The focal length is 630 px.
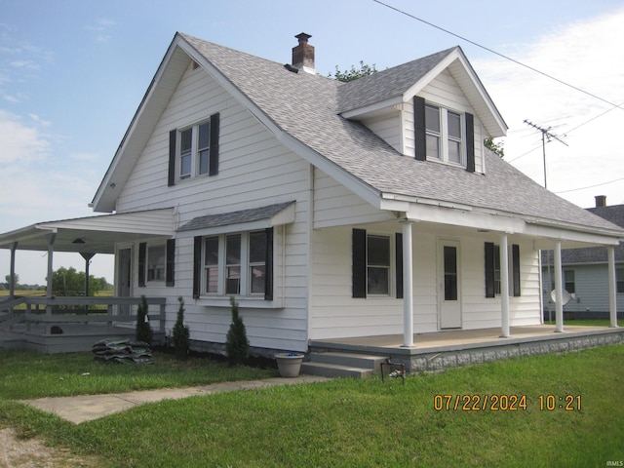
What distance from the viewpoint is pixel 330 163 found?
10.5 meters

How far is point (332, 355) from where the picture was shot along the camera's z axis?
10.6 meters

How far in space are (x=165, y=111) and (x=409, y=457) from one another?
1238cm

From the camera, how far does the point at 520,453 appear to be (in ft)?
22.3

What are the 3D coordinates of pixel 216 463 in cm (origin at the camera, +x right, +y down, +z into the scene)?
(-90, 218, 594)

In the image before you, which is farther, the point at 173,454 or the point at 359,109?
the point at 359,109

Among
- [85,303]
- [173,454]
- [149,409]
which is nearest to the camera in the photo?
[173,454]

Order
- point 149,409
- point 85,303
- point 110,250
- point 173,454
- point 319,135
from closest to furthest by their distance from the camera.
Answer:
1. point 173,454
2. point 149,409
3. point 319,135
4. point 85,303
5. point 110,250

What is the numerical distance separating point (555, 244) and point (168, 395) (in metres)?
10.0

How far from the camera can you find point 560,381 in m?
9.95

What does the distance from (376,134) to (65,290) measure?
23950 millimetres

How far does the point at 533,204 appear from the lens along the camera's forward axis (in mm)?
14570

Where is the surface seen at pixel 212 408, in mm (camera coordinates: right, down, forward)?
(-1216, 2117, 7617)

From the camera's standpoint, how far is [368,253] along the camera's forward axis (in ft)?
40.7

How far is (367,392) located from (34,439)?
4102 mm

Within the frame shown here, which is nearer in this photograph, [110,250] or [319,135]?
[319,135]

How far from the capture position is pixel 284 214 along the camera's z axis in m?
11.6

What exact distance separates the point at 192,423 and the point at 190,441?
0.55 metres

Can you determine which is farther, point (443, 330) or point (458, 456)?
point (443, 330)

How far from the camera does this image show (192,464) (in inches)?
232

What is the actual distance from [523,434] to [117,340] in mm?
8310

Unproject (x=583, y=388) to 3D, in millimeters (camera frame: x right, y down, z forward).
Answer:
(4255, 2422, 9812)

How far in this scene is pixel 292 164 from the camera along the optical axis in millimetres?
12070
